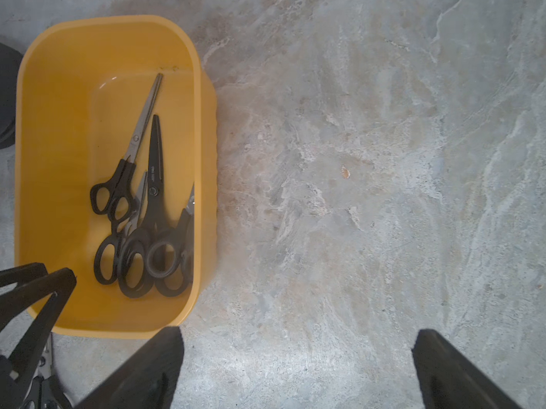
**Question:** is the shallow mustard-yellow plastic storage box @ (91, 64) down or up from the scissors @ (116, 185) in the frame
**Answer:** Up

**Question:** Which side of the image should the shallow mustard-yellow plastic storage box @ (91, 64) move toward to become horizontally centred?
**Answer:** Right

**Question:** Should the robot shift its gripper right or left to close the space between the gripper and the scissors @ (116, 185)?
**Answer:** Left

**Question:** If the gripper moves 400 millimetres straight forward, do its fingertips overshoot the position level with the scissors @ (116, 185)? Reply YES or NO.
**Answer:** YES

